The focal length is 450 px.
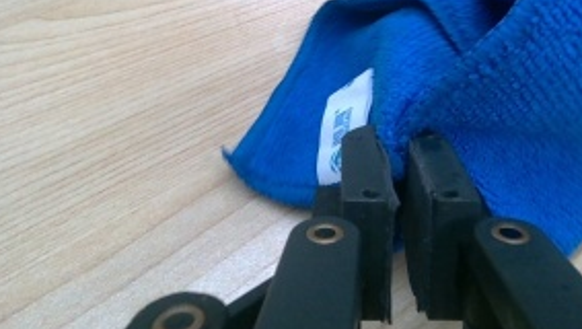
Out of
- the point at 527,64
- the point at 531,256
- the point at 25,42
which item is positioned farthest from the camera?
the point at 25,42

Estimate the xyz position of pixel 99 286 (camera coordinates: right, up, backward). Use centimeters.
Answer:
(-5.2, -3.4, -13.3)

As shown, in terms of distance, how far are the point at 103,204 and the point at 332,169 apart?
2.90 inches

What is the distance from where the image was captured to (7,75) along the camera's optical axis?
169 millimetres

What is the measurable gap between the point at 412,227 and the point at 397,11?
8.7 centimetres

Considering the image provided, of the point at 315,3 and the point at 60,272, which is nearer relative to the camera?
the point at 60,272

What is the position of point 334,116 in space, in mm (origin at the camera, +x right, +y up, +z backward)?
(13, 14, -132)

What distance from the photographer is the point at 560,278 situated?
2.24 inches

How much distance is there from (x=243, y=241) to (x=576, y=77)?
0.107 metres

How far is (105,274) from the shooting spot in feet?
0.441

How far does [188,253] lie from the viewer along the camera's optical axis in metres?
0.136

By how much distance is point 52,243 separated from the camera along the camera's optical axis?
13.9cm

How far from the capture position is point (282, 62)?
0.169m

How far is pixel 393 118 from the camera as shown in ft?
0.339

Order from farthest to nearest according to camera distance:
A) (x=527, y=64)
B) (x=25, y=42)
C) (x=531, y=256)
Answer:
1. (x=25, y=42)
2. (x=527, y=64)
3. (x=531, y=256)

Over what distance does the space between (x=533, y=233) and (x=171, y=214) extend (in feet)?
0.347

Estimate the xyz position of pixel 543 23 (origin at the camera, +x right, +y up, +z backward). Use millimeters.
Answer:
(57, 31, -92)

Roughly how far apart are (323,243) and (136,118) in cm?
10.9

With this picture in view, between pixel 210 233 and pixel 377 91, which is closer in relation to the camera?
pixel 377 91

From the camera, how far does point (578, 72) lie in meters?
0.113

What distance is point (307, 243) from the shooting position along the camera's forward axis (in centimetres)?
7.1

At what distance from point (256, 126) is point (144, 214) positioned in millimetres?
43
